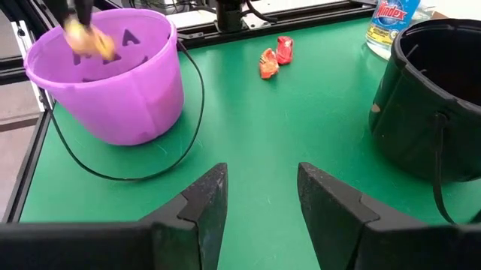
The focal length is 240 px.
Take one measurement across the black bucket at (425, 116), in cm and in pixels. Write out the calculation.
Actual span ≈ 19.1 cm
Opposite edges: (425, 22), (425, 178)
Span in the image = 178 - 22 = 156 px
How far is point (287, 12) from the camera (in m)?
0.59
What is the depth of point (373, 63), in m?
0.47
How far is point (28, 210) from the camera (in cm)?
30.2
